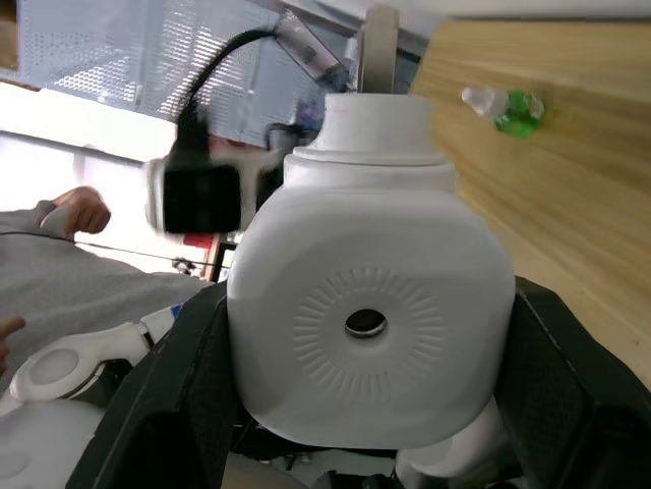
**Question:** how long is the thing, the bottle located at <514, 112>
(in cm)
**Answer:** Roughly 7.8 cm

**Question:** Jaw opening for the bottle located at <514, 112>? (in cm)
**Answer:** Roughly 3.3 cm

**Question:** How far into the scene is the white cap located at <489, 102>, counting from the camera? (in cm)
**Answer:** Roughly 36.8 cm

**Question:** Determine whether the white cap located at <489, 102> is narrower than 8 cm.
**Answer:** Yes

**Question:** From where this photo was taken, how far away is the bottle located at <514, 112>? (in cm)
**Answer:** Roughly 37.4 cm

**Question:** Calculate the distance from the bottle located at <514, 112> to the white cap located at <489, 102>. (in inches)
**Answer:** Roughly 1.1 in

